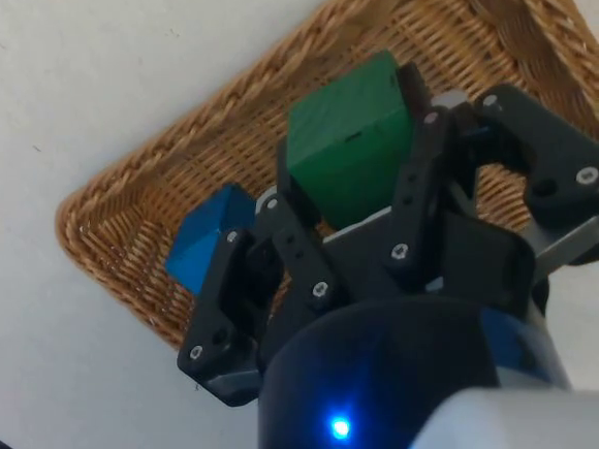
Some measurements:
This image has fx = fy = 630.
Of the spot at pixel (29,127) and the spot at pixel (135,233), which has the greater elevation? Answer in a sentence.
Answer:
The spot at pixel (135,233) is higher.
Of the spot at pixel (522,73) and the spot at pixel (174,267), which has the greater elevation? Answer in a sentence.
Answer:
It's the spot at pixel (174,267).
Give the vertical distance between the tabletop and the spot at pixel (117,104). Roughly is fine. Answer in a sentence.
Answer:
It's 0 cm up.
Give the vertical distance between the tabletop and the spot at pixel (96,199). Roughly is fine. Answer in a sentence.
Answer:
It's 6 cm up.
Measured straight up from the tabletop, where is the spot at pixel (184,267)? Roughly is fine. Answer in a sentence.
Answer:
It's 7 cm up.
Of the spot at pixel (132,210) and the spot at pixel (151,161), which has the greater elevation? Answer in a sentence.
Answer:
It's the spot at pixel (151,161).
